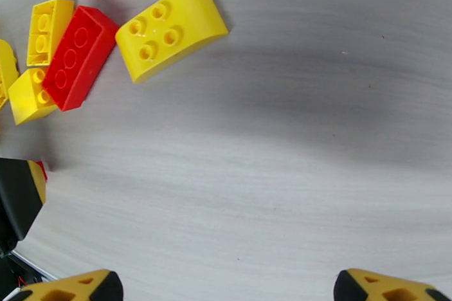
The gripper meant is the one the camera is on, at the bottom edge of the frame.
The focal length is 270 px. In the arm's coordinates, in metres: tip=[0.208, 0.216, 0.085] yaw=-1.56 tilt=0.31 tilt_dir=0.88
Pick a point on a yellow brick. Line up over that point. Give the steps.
Yellow brick: pixel (182, 22)
Where the gripper would land: (266, 204)
Gap right in the image ≈ -0.040 m
Gap up in the image ≈ 0.101 m
Image right, in the arm's axes = (cos(yaw), sin(yaw)) = (cos(-1.56), sin(-1.56)) = (0.011, -1.000)
Image up, in the arm's axes = (-sin(yaw), cos(yaw)) = (1.000, 0.011)
Move = gap right * image right + gap up * image up = -0.040 * (0.011, -1.000) + 0.101 * (1.000, 0.011) = (0.101, 0.041) m
Goal = tip + move = (0.208, 0.216) + (0.101, 0.041) = (0.309, 0.257) m
Length of the move = sqrt(0.101^2 + 0.041^2) = 0.109 m
Lined up already (within 0.02 m)? 0.109 >= 0.02, so no
